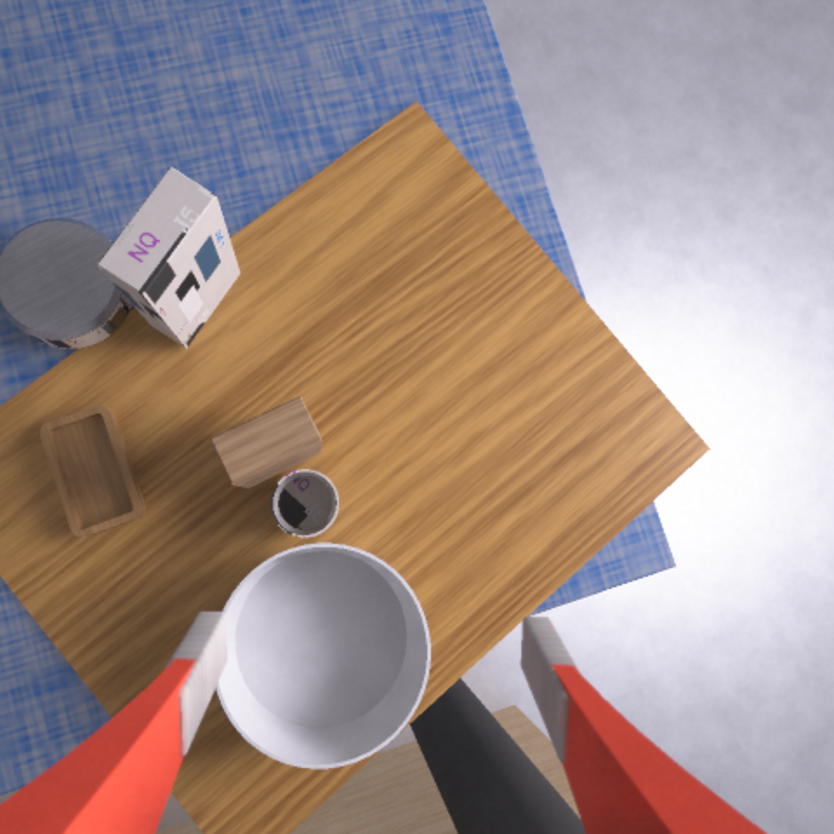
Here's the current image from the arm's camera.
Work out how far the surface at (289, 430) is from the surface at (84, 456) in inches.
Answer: 6.8 inches
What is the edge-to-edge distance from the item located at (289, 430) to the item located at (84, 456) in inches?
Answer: 2.6 inches
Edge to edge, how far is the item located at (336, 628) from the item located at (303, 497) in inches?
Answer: 0.2 inches
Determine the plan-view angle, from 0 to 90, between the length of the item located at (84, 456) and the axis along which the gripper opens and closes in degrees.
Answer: 69°
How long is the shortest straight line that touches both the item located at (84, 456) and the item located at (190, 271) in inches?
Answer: 2.6 inches
